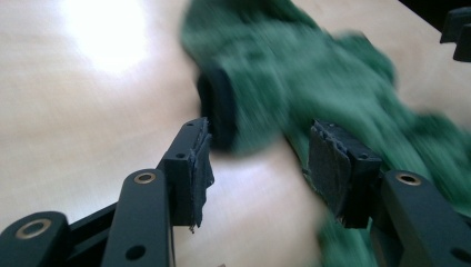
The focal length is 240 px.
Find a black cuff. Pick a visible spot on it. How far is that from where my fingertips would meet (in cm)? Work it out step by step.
Where the fingertips would meet: at (256, 149), depth ≈ 11.4 cm
Black cuff: at (219, 108), depth ≈ 13.4 cm
Ahead = object depth - fingertip depth = 13.4 - 11.4 = 2.0 cm
Right of the fingertips ≈ -1.9 cm
Down from the fingertips ≈ -2.1 cm
Total distance = √(ahead² + right² + down²) = √(2.0² + (-1.9)² + (-2.1)²) = 3.5 cm
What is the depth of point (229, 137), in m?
0.137
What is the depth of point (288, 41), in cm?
20.2
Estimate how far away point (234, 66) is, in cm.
15.4
